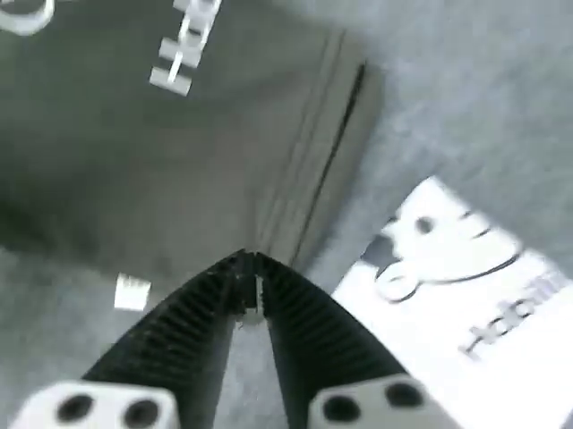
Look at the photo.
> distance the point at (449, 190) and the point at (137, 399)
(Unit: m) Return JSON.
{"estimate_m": 0.199}
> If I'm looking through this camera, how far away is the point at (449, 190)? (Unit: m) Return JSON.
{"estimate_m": 0.226}
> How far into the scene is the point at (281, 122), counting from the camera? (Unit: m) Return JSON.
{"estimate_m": 0.210}
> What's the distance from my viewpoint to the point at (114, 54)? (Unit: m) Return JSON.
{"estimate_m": 0.198}
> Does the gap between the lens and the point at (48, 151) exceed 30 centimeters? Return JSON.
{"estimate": false}
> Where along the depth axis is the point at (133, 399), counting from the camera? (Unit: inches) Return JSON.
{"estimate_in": 2.9}
